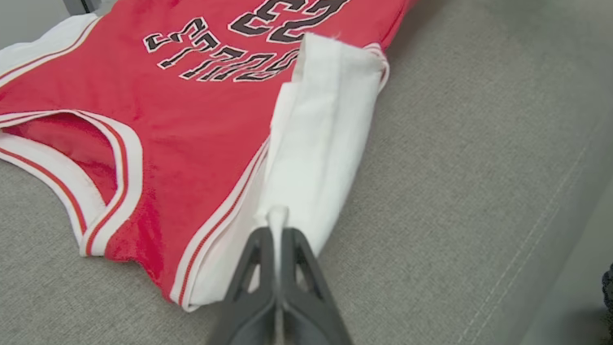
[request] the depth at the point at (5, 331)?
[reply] Approximately 7.3 inches
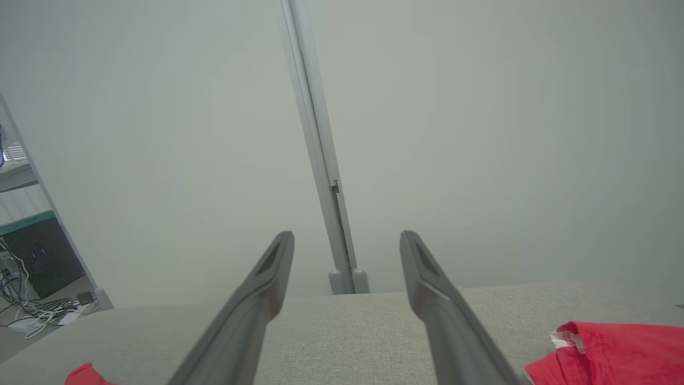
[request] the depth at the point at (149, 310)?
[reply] Approximately 20.2 inches
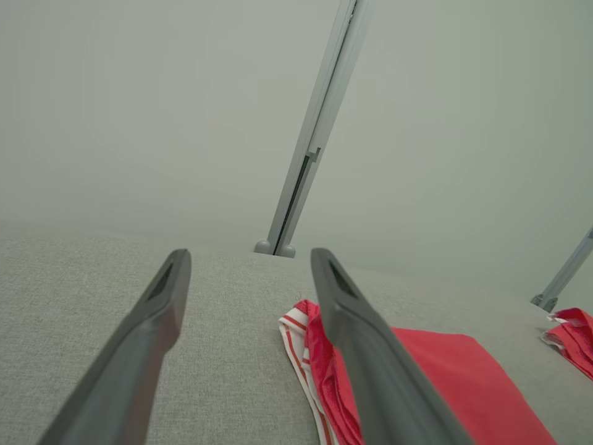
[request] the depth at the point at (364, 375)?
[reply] Approximately 2.6 inches
